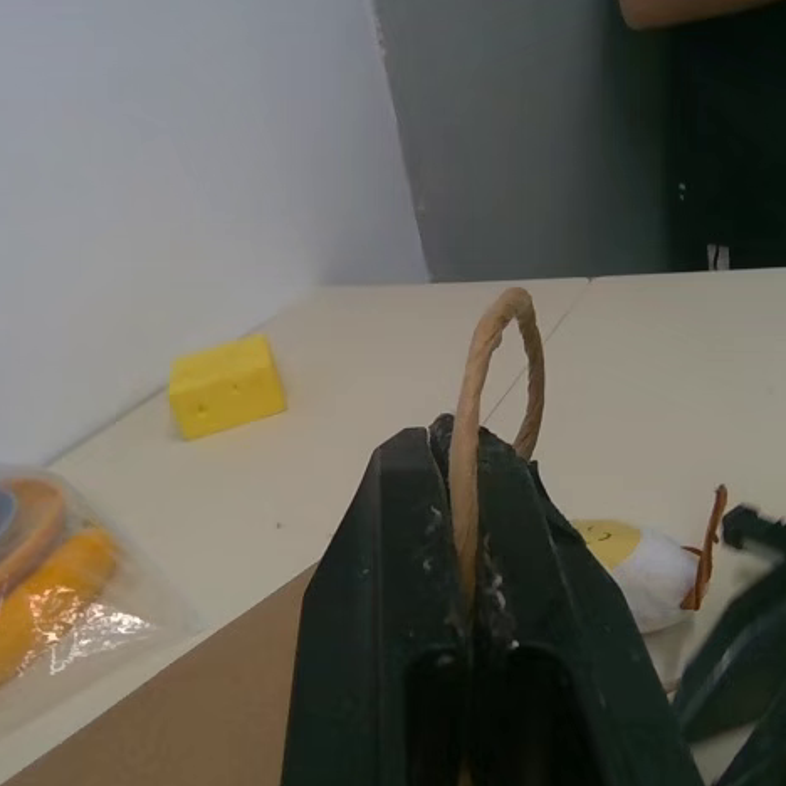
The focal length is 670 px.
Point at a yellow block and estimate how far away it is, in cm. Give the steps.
Position in the image: (222, 387)
Edge pixels: (170, 403), (276, 371)
Size in pixels = √((276 - 170)² + (403 - 371)²) = 111 px
Real size ≈ 9.9 cm
Distance from the camera = focal length · real size / size in pixels = 670 · 9.9 / 111 = 59.8 cm
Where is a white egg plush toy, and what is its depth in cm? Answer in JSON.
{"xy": [662, 575], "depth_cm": 27.7}
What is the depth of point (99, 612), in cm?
39.2
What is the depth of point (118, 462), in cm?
59.9
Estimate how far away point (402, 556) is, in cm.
6.3
